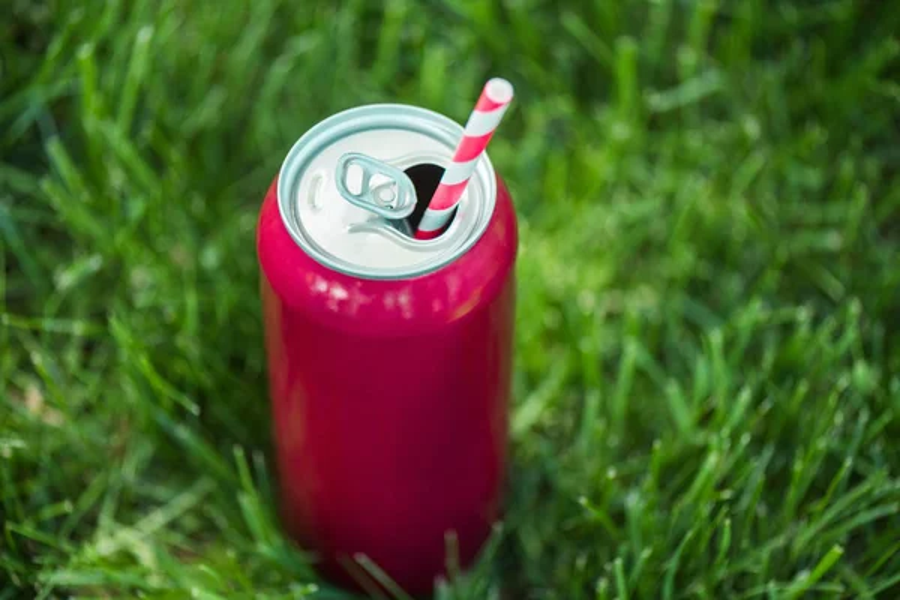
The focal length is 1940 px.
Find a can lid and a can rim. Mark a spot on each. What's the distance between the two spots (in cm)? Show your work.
Can lid: at (377, 192), depth: about 48.6 cm
Can rim: at (372, 122), depth: about 50.0 cm
Difference across the image: about 1.9 cm
Depth difference = 50.0 - 48.6 = 1.4 cm
Total distance = sqrt(difference across the image^2 + depth difference^2) = sqrt(1.9^2 + 1.4^2) = 2.4 cm
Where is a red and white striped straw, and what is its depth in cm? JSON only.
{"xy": [465, 156], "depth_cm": 46.6}
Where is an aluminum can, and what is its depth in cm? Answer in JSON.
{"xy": [387, 348], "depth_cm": 48.9}
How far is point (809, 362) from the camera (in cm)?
61.5
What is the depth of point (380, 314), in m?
0.48
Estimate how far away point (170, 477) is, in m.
0.62
